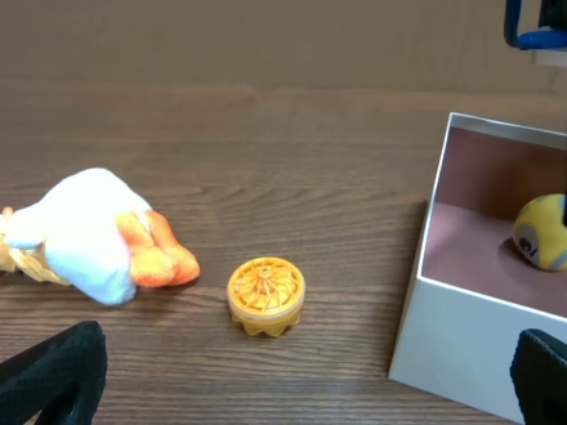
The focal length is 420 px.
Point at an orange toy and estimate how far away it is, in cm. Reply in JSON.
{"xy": [266, 285], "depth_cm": 27.7}
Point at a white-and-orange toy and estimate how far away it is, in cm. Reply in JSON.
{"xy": [88, 240], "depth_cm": 25.4}
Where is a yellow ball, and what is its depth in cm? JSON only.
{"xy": [558, 251], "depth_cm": 30.3}
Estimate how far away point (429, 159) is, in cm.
45.9
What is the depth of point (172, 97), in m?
0.556
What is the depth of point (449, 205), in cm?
39.4
